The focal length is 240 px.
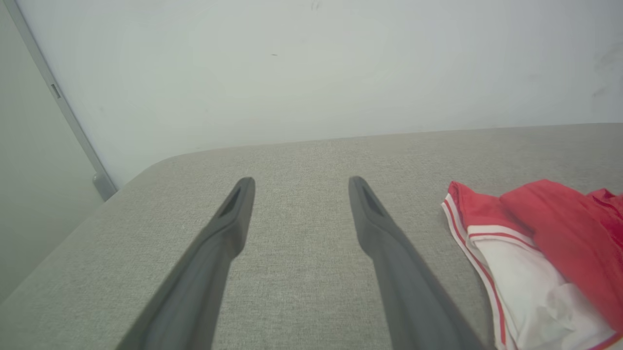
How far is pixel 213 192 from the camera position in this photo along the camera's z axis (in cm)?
35.1

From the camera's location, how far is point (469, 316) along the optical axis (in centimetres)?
18.1

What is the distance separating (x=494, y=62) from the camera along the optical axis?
0.57 metres

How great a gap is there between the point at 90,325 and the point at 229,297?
0.420ft

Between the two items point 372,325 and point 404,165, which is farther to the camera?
point 404,165

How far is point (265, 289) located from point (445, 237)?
0.604ft

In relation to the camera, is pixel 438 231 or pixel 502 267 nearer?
pixel 502 267

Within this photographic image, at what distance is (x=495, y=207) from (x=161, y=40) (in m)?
0.72

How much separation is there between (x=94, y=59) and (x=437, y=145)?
0.82 meters

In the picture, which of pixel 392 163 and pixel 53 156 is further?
pixel 53 156

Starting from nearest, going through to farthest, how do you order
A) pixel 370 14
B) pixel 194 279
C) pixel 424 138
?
pixel 194 279 → pixel 424 138 → pixel 370 14

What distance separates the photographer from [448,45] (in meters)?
0.55

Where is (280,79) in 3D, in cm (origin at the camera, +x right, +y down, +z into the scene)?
(-8.1, -21.9, 59.9)

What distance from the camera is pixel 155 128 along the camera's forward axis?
67.5 centimetres

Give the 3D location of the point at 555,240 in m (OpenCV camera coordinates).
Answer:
(0.194, 0.059, 0.181)

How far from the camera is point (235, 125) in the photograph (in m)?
0.67

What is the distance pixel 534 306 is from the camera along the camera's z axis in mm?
161

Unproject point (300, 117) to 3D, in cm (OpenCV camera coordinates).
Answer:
(-3.3, -13.4, 64.9)

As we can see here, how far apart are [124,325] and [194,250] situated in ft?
0.71

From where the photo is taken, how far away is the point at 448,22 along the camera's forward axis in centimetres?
52.8

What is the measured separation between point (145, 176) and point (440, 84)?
0.70m

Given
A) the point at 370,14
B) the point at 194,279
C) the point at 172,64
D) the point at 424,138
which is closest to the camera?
the point at 194,279

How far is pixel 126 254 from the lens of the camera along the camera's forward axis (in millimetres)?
266
